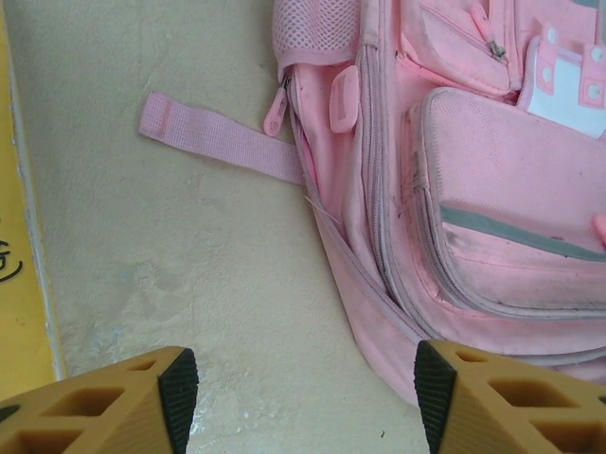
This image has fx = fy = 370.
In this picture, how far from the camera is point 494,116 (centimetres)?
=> 25.1
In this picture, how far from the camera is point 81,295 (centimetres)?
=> 17.5
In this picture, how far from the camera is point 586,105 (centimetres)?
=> 31.5
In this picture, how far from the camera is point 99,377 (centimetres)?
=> 7.4
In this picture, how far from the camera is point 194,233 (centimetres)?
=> 20.5
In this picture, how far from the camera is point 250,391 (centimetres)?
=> 20.8
